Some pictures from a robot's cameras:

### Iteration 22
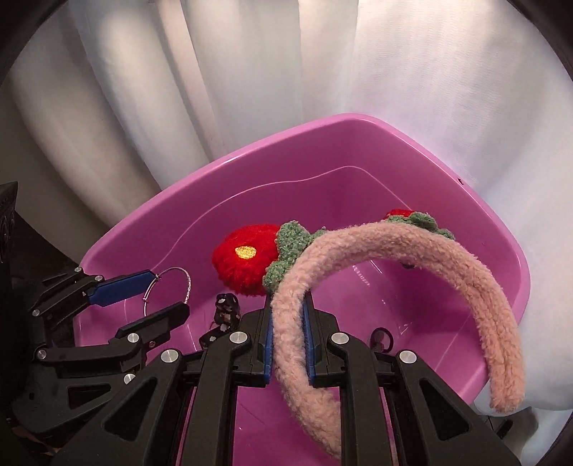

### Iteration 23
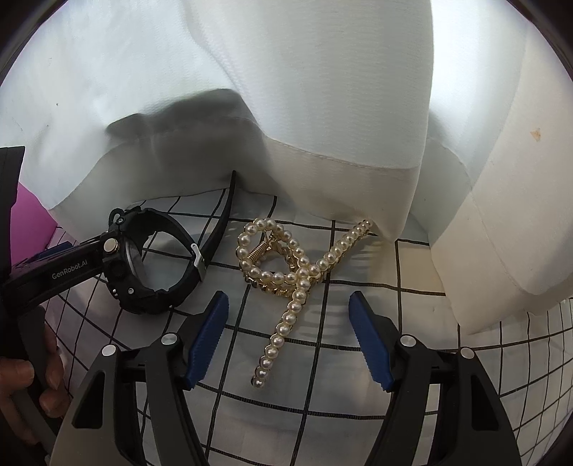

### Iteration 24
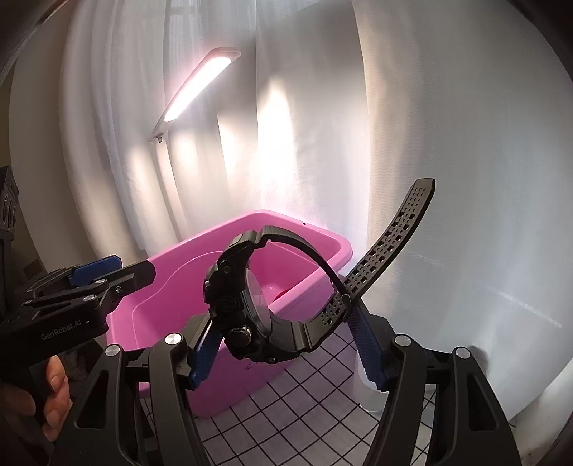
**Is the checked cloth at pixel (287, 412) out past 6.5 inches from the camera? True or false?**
True.

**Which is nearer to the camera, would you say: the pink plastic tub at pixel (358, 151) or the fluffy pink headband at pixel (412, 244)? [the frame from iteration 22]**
The fluffy pink headband.

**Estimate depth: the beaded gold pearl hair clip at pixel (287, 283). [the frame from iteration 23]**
4.7 inches.

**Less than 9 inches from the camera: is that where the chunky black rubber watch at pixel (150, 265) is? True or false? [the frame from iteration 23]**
True.

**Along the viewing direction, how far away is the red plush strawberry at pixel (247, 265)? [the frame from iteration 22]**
4.8 inches.

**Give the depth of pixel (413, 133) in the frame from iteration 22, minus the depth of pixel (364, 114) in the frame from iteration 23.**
3.7 inches.

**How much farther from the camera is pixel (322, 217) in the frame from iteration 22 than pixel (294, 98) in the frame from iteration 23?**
9.5 inches.

